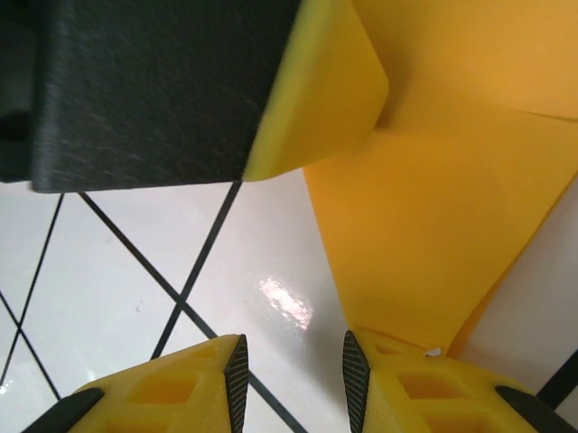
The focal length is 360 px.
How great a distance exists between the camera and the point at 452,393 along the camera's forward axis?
2.64 inches

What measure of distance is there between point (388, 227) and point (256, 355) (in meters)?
0.061

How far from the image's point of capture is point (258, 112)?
5.8cm

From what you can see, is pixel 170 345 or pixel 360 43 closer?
pixel 360 43

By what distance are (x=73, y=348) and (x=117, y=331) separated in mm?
40

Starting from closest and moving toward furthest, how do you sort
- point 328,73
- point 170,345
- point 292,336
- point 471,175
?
point 328,73
point 471,175
point 292,336
point 170,345

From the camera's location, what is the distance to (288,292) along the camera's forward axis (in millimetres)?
110

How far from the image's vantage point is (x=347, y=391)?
9.6 centimetres

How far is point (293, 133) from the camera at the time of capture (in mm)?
62

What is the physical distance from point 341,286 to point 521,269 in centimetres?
4.4

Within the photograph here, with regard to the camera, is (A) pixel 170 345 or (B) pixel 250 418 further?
(A) pixel 170 345

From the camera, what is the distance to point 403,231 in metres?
0.092

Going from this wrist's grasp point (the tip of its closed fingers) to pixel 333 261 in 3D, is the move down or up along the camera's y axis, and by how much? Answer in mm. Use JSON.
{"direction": "up", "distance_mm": 23}

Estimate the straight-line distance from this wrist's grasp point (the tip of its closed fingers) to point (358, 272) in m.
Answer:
0.027

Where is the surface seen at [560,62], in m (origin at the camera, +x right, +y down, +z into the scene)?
(0.057, -0.033, 0.075)

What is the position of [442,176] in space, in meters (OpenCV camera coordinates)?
(0.038, -0.011, 0.087)

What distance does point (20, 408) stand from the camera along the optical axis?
207mm

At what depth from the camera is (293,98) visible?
0.058 meters

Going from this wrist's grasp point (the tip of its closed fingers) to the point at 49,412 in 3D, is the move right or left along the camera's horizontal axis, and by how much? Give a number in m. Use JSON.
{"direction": "left", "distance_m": 0.042}

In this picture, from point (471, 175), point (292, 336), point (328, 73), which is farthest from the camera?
point (292, 336)

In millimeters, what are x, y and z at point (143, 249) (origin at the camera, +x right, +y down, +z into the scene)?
(-61, 12, 148)

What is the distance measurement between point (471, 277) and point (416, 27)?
64 mm

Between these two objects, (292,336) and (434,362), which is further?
(292,336)

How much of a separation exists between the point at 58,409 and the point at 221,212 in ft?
0.249

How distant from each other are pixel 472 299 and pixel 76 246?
0.175 meters

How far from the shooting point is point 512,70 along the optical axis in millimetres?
79

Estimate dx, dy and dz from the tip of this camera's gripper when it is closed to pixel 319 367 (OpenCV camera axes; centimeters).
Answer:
(0.7, 0.9, 1.1)
